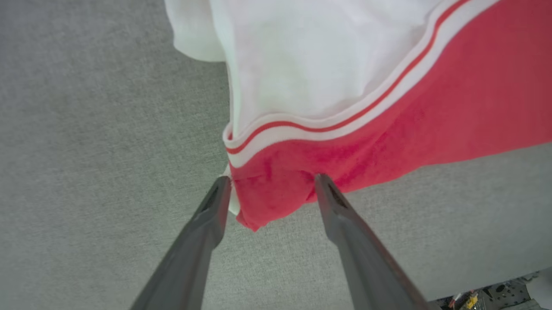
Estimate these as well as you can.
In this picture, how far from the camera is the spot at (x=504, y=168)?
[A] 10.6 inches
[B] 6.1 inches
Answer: [B]
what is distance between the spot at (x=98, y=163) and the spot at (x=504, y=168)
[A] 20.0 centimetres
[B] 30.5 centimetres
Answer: [B]
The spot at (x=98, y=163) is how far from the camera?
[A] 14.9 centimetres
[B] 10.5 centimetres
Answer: [A]
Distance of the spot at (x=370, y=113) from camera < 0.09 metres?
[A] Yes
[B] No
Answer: [B]
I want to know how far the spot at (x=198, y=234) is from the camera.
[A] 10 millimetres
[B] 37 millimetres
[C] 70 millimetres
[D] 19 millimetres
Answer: [C]
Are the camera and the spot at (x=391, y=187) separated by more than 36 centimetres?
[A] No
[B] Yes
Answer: [A]
